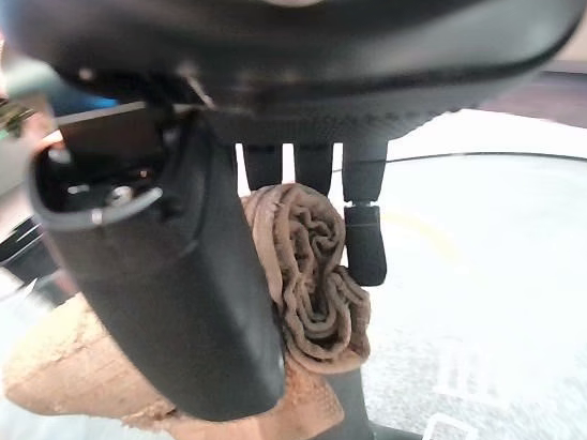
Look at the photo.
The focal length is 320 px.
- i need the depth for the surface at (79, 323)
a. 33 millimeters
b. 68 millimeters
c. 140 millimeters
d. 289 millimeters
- c.
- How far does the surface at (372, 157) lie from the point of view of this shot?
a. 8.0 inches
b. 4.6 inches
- b.
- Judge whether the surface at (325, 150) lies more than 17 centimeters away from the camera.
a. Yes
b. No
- b.
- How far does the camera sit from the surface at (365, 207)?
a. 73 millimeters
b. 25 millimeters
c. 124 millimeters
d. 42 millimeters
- c.
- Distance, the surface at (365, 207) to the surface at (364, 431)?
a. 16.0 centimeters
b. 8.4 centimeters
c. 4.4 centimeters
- b.
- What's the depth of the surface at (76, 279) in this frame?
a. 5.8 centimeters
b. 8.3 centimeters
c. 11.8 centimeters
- a.
